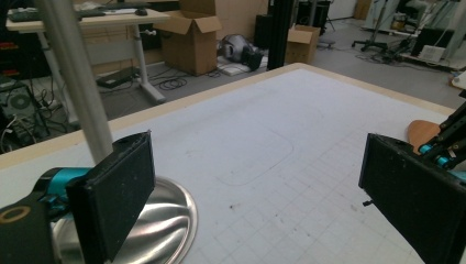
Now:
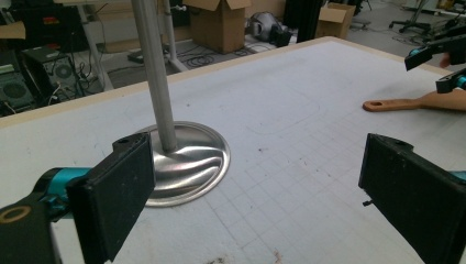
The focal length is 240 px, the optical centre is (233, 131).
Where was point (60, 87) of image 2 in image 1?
[17, 119]
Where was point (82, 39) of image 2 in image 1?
[45, 64]
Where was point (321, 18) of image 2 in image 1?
[289, 39]
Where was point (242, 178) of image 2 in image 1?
[211, 248]
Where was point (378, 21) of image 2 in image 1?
[341, 41]
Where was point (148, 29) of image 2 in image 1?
[84, 95]
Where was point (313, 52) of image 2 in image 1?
[284, 82]
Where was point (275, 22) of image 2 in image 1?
[246, 44]
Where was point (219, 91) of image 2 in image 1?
[186, 133]
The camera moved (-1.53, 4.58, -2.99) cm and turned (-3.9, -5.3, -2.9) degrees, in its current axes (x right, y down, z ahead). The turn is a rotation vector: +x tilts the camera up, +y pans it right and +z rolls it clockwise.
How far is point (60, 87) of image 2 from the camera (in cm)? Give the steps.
In image 1: (17, 119)
Lens distortion: small
With the camera's turn undone = (17, 119) rotated by (3.9, 5.3, 2.9) degrees = (54, 94)
Disparity in y = 94 − 87 = 7 px, too small to triangulate
Depth ≈ 139.8 cm
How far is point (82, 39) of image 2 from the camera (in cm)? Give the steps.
In image 1: (45, 64)
Lens distortion: small
With the camera's turn undone = (45, 64) rotated by (3.9, 5.3, 2.9) degrees = (79, 42)
Disparity in x = 79 − 82 = -3 px, too small to triangulate
Depth ≈ 221.6 cm
